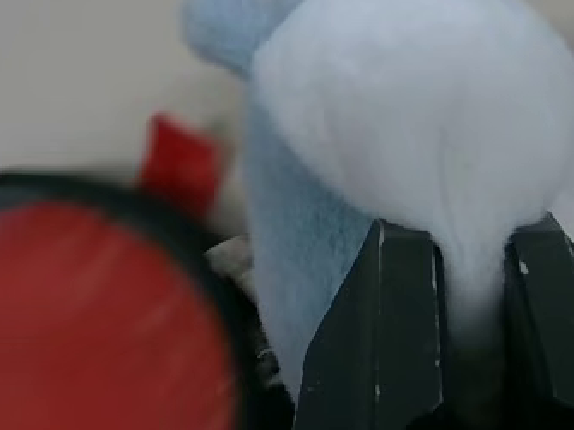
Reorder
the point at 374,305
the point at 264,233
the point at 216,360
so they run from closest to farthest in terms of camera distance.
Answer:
the point at 374,305 → the point at 264,233 → the point at 216,360

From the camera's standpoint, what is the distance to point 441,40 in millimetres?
78

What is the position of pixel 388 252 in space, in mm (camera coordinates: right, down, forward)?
(11, 4, 74)

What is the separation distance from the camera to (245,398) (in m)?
0.143

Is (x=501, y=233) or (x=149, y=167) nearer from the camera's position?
(x=501, y=233)

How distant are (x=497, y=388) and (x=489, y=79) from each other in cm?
3.5

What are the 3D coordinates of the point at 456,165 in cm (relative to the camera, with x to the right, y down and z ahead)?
(1.9, -0.6, 7.6)

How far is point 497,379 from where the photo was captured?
0.074 metres

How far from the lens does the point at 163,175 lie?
18.2cm

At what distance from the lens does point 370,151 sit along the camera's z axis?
8.0 centimetres

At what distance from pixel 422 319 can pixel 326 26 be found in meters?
0.041

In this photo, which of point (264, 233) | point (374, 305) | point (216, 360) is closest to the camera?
point (374, 305)

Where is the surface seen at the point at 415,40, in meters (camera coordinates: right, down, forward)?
(0.015, -0.021, 0.079)

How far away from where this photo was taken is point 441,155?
0.076 meters

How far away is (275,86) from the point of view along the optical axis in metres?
0.090

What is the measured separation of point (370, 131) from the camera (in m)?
0.080

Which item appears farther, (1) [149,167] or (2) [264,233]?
(1) [149,167]

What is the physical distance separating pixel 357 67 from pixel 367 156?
0.44 inches

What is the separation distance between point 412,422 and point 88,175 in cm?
14.7

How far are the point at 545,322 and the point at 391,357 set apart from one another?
1.6 centimetres

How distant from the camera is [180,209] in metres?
0.173

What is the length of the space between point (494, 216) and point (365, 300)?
0.061 ft

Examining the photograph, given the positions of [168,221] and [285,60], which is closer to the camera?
[285,60]
